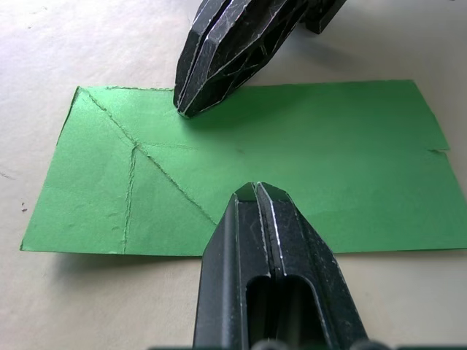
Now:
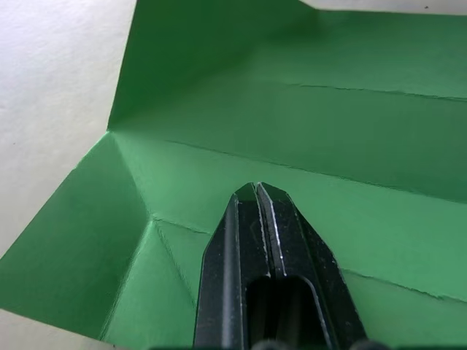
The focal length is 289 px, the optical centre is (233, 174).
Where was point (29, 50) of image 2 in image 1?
out of view
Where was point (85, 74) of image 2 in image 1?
out of view
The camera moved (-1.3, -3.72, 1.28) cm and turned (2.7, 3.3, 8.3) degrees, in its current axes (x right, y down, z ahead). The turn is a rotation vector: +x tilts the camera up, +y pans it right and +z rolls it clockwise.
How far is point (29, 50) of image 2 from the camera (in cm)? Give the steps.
In image 1: out of view, so can't triangulate
Depth by eye ≈ 16.4 cm
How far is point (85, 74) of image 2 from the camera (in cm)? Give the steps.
In image 1: out of view, so can't triangulate
Depth by eye ≈ 15.3 cm
